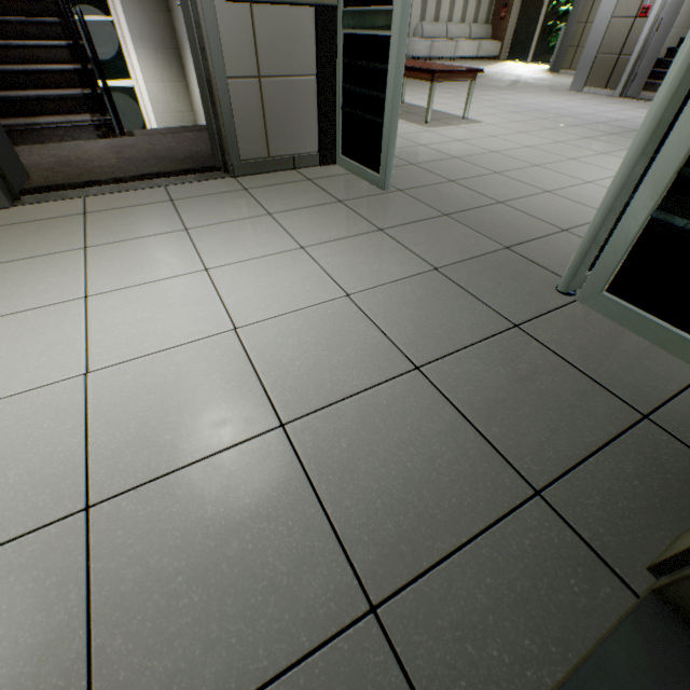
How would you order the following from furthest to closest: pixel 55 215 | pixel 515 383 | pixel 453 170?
pixel 453 170 → pixel 55 215 → pixel 515 383

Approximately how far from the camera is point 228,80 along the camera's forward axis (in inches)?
90.5

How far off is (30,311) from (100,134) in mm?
3034

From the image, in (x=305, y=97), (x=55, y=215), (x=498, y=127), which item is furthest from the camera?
(x=498, y=127)

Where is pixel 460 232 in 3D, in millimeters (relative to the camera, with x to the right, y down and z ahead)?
(681, -662, 2027)

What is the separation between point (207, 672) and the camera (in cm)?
63

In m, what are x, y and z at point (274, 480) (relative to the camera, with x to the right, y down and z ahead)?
(-0.18, 0.35, 0.90)

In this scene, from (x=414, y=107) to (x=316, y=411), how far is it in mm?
5823

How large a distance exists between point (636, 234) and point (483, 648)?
4.63 ft

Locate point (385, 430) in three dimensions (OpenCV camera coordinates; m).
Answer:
(0.12, 0.25, 1.01)

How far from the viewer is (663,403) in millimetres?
1111

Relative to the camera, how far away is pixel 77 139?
11.0 ft

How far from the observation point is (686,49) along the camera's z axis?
1.00 meters

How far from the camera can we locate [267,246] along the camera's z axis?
1.85m

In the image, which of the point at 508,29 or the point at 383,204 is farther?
the point at 508,29

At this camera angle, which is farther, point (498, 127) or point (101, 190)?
point (498, 127)

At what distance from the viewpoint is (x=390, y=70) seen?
2.07 m

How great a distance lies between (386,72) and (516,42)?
16844 mm

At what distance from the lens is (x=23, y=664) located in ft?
2.07

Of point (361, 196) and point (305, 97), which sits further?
point (305, 97)

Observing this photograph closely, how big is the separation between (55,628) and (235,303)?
3.54 ft

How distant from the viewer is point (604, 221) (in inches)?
52.4

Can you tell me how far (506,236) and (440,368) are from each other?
1.22 metres
